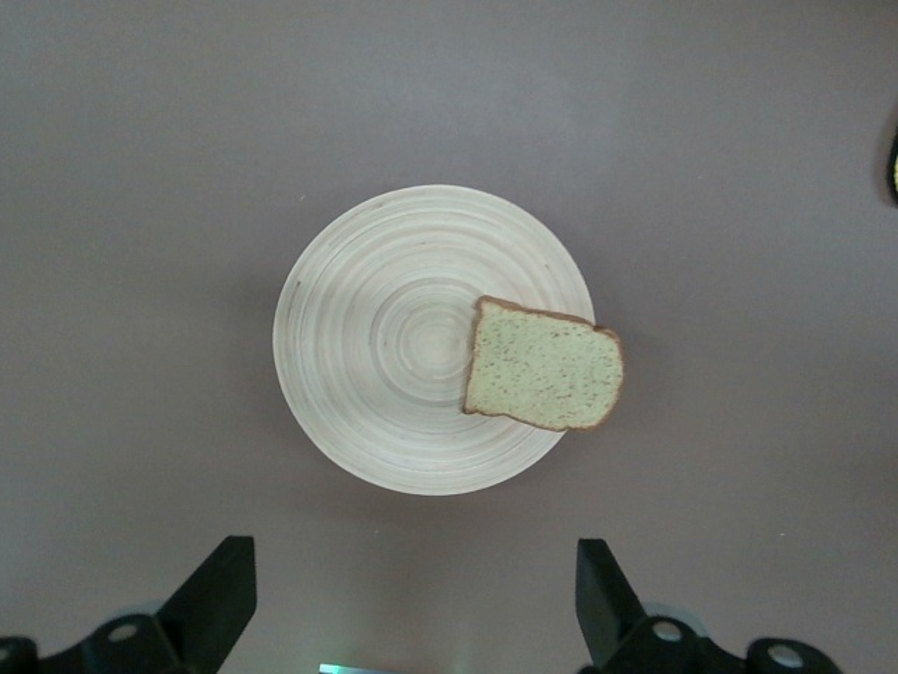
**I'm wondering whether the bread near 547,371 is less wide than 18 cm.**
Yes

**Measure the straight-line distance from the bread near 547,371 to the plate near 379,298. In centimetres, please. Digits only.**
17.2

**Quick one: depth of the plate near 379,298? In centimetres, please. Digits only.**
51.5

